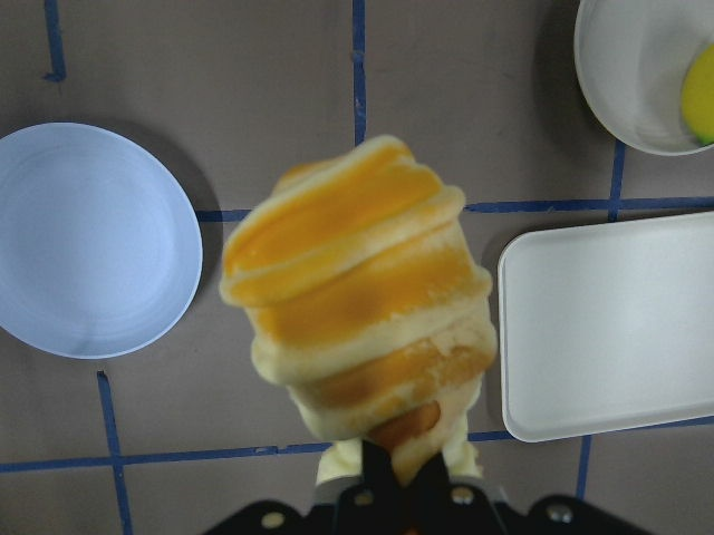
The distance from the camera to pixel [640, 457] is 0.566 meters.
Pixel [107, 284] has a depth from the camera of 0.458 meters.
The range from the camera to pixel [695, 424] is 0.561 meters.
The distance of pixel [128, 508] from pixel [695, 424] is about 0.607 meters.
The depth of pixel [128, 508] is 0.522 meters.
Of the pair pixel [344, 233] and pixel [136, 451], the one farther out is pixel [136, 451].
